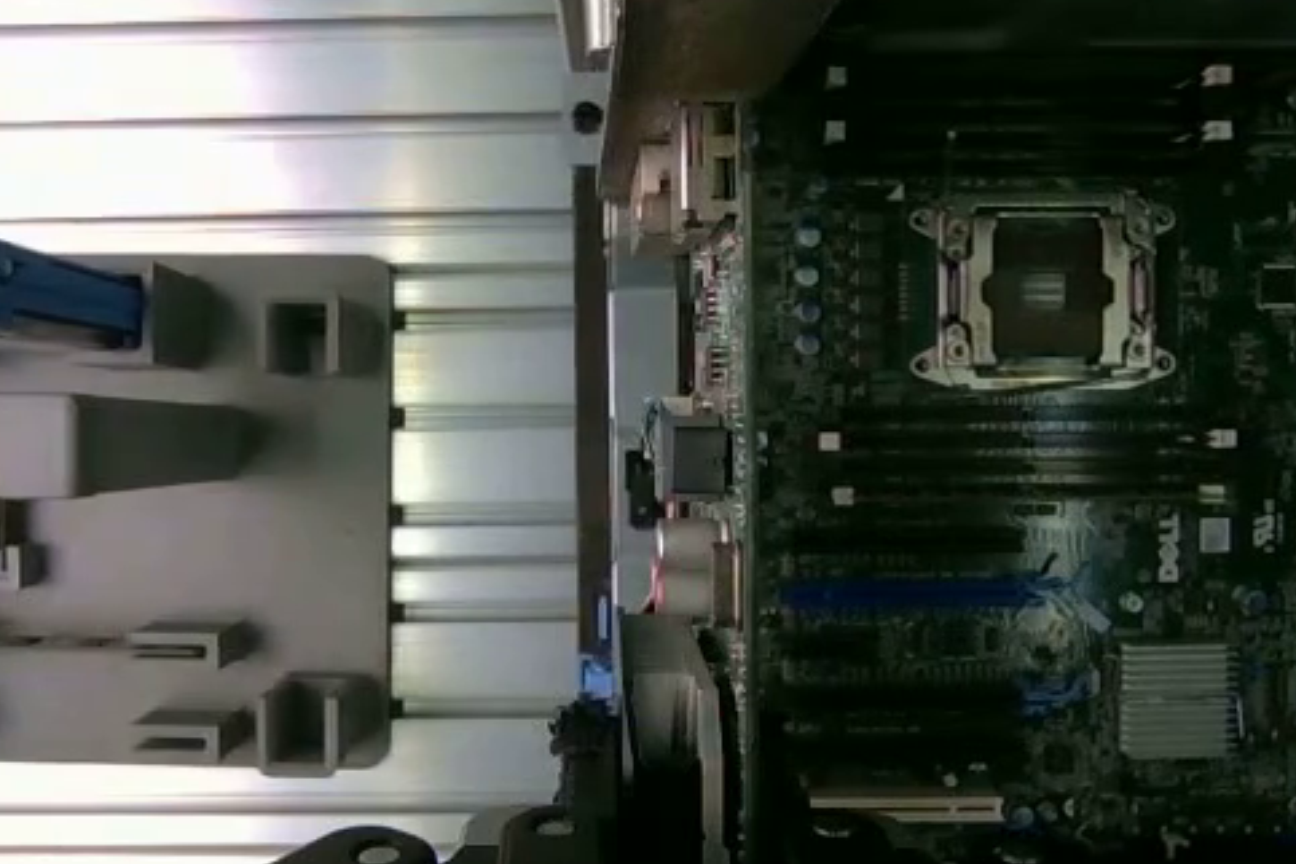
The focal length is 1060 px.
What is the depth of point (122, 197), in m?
0.43
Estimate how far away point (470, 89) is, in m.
0.42
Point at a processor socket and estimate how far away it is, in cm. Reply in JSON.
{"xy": [1050, 304], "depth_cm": 40.2}
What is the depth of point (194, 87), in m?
0.43
